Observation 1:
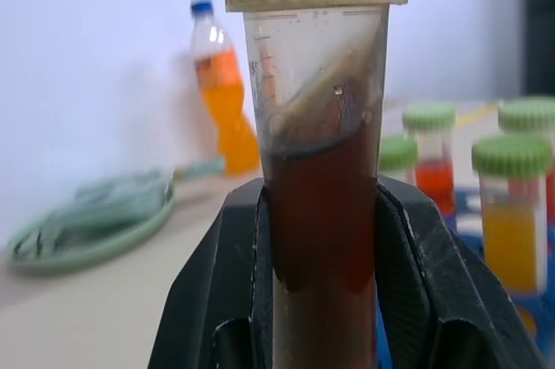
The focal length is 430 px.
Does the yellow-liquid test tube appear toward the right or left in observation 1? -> right
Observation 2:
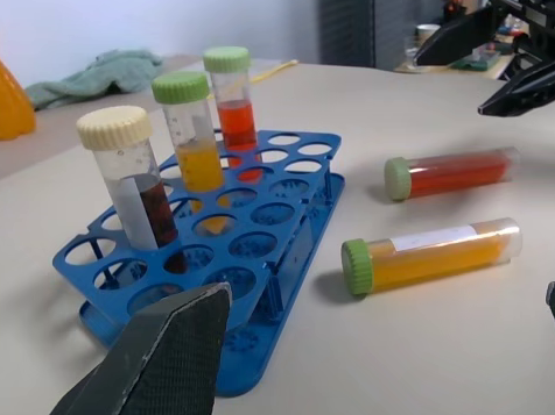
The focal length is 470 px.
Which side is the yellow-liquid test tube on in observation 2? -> right
